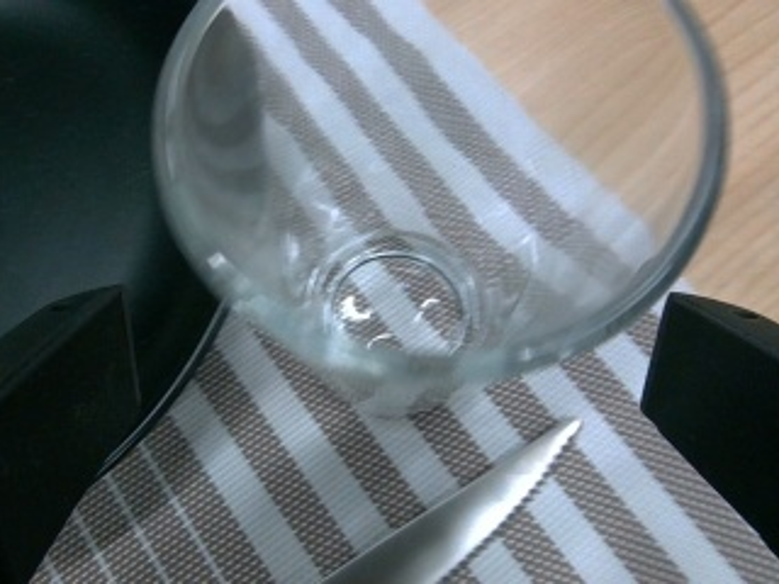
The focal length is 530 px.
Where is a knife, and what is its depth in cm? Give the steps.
Location: (432, 543)
Opposite edges: (451, 498), (481, 542)
Size in pixels = √((481 − 451)² + (542 − 498)²) = 53 px
Real size ≈ 1.4 cm
Depth = focal length × real size ÷ size in pixels = 530 × 1.4 ÷ 53 = 14.0 cm
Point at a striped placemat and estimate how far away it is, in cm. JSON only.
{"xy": [271, 480], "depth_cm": 15.3}
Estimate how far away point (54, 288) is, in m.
0.166
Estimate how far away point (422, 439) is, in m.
0.154
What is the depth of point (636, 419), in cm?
15.3
